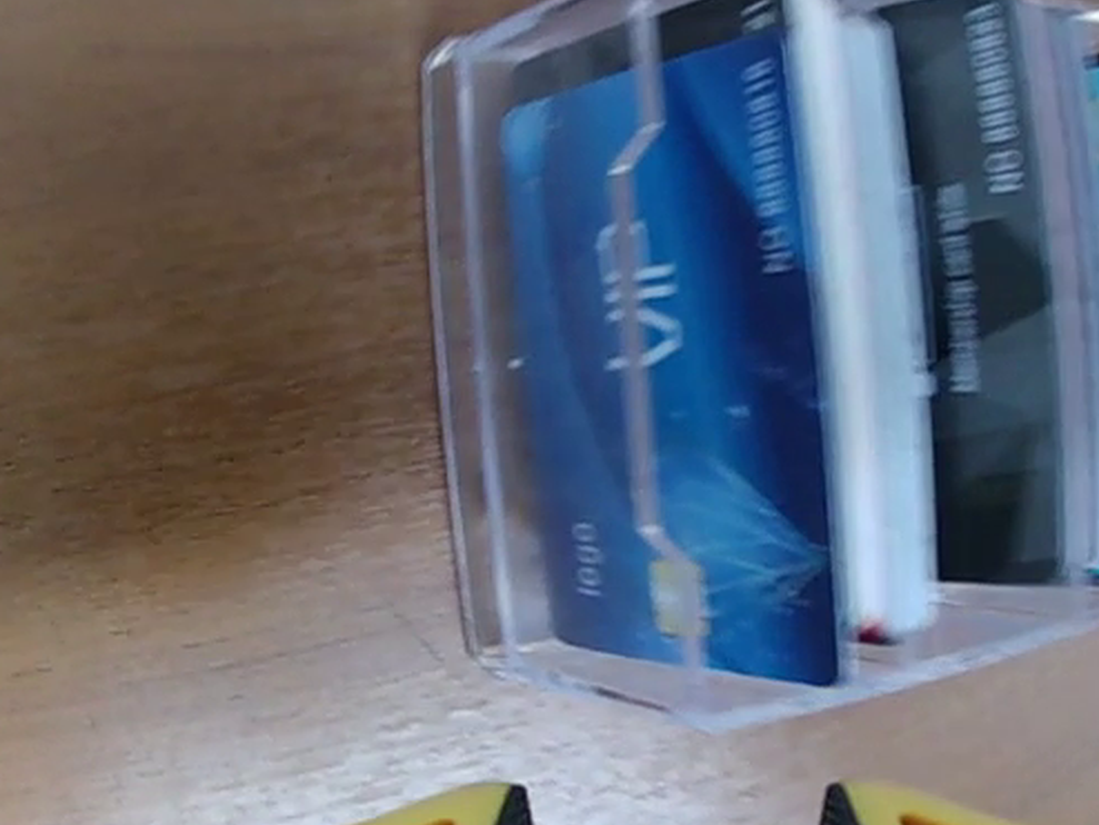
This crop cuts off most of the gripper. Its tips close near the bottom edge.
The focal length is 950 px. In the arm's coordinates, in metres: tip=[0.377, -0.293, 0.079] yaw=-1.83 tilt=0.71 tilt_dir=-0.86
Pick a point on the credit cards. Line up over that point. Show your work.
Credit cards: pixel (733, 376)
Spot straight below the gripper: (537, 670)
Gap right in the image ~ 0.011 m
Gap up in the image ~ 0.046 m
Image right, in the arm's axes = (cos(yaw), sin(yaw)) = (cos(-1.83), sin(-1.83)) = (-0.256, -0.967)
Image up, in the arm's axes = (-sin(yaw), cos(yaw)) = (0.967, -0.256)
Move = gap right * image right + gap up * image up = 0.011 * (-0.256, -0.967) + 0.046 * (0.967, -0.256) = (0.042, -0.022) m
Target = tip + move = (0.377, -0.293) + (0.042, -0.022) = (0.419, -0.315) m
Length of the move = sqrt(0.042**2 + (-0.022)**2) = 0.047 m
Lined up before moving (within 0.02 m)? 0.047 >= 0.02, so no
